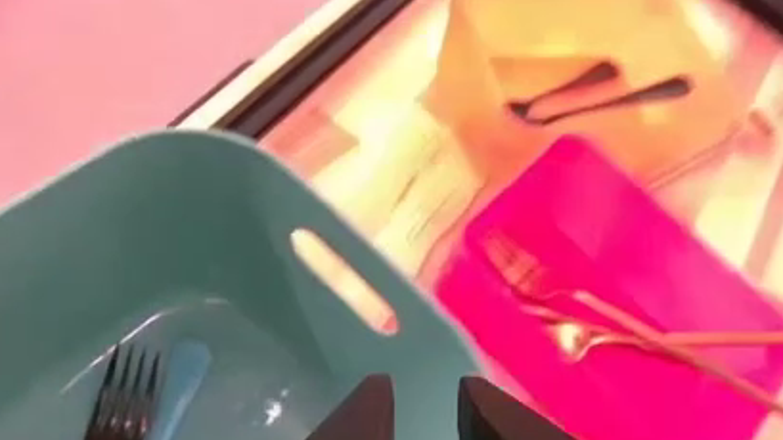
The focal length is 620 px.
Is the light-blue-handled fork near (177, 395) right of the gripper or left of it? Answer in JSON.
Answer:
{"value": "left"}
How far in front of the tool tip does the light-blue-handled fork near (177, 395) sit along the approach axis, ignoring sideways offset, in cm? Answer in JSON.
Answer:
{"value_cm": 17.8}
